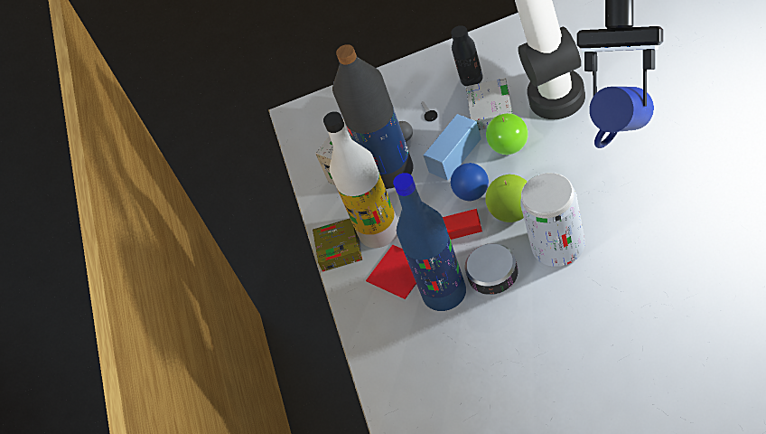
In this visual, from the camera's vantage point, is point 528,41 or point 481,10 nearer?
point 528,41

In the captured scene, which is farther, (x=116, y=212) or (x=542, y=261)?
(x=542, y=261)

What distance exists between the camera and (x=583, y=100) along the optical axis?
2.105 metres

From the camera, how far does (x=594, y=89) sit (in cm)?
175.7

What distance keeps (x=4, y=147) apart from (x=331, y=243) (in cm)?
172.1

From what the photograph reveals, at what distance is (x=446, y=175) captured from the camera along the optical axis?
2.074m

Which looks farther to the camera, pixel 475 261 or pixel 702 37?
pixel 702 37

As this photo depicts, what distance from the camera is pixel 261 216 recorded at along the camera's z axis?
117.67 inches

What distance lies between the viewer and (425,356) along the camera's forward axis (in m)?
1.875

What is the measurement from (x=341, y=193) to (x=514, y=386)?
1.399ft

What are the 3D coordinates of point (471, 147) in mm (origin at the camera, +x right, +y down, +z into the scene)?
(160, -126, 2106)

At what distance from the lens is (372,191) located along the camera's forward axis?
6.307 feet

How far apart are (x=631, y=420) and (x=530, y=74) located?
0.655m

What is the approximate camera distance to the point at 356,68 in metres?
1.907

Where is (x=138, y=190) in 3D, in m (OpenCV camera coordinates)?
(-0.418, -0.046, 1.981)

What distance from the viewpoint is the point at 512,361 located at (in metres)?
1.831

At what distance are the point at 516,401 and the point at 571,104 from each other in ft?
1.918
